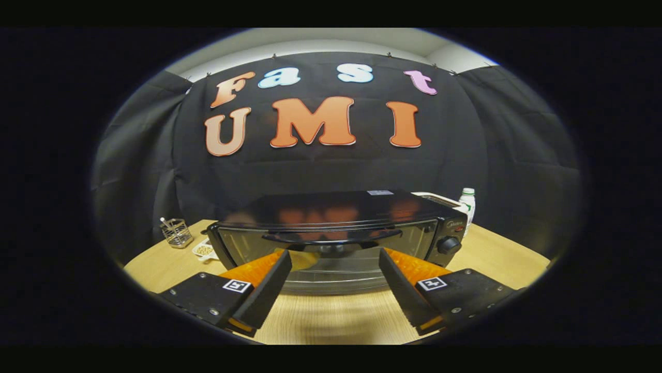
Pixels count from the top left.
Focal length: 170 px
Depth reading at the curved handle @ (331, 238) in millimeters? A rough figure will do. Along the camera's viewing axis, the curved handle @ (331, 238) is 152 mm out.
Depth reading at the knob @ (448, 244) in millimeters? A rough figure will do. Along the camera's viewing axis, the knob @ (448, 244) is 172 mm out.
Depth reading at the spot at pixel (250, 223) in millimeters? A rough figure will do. Along the camera's viewing axis, the spot at pixel (250, 223) is 178 mm out.
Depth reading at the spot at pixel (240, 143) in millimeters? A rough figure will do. Along the camera's viewing axis, the spot at pixel (240, 143) is 646 mm out.
